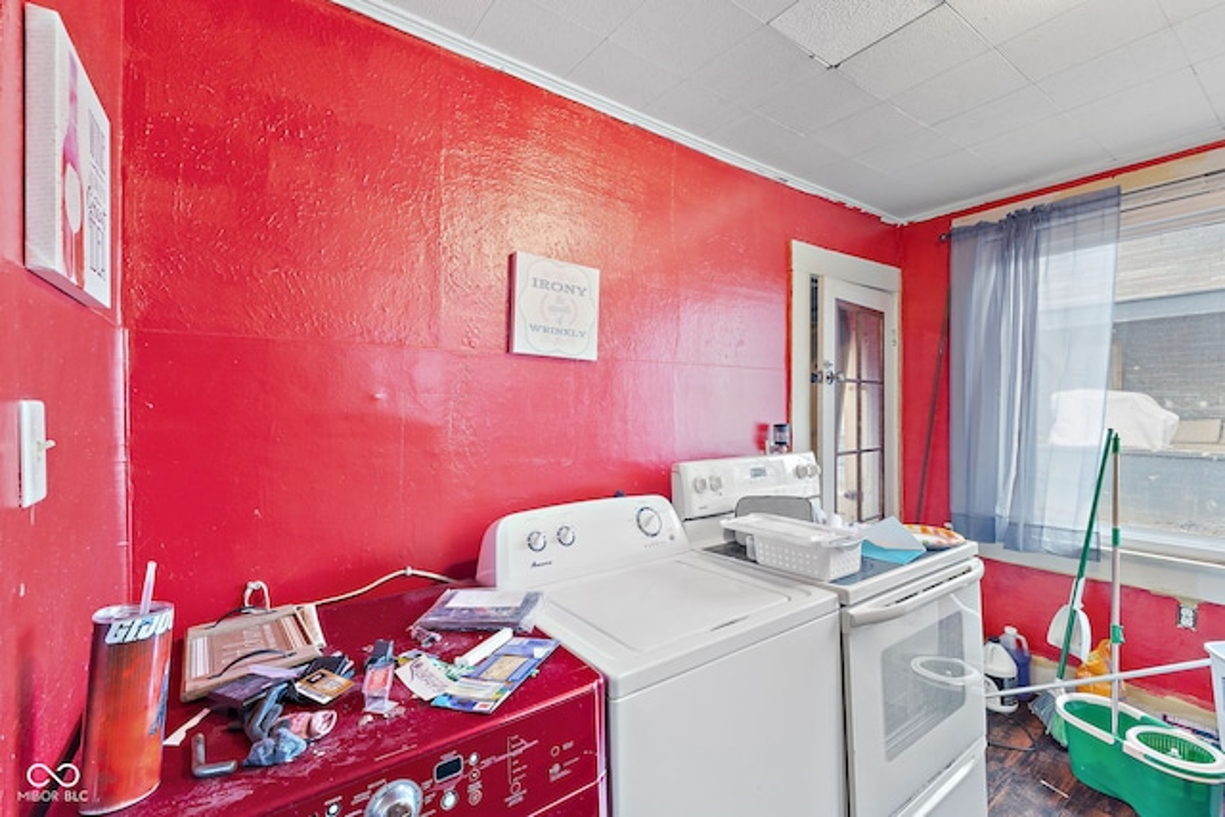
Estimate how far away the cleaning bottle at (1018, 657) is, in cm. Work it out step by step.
Opposite edges: (1006, 625), (1032, 698)
Physical span ≈ 36.6 cm
Span in pixels = sqrt((1032 - 1006)^2 + (698 - 625)^2) = 77 px
Focal length ≈ 540 px
Distance = focal length * physical span / span in pixels = 540 * 36.6 / 77 = 256.7 cm
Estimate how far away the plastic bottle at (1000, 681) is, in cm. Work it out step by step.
Opposite edges: (999, 643), (1000, 713)
Physical span ≈ 32.7 cm
Span in pixels = sqrt((1000 - 999)^2 + (713 - 643)^2) = 70 px
Distance = focal length * physical span / span in pixels = 540 * 32.7 / 70 = 252.3 cm
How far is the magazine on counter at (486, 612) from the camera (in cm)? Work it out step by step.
Opposite edges: (422, 614), (534, 614)
Physical span ≈ 24.3 cm
Span in pixels = 534 - 422 = 112 px
Distance = focal length * physical span / span in pixels = 540 * 24.3 / 112 = 117.2 cm
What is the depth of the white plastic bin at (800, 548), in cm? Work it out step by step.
Opposite edges: (724, 530), (862, 553)
Physical span ≈ 36.7 cm
Span in pixels = sqrt((862 - 724)^2 + (553 - 530)^2) = 140 px
Distance = focal length * physical span / span in pixels = 540 * 36.7 / 140 = 141.6 cm
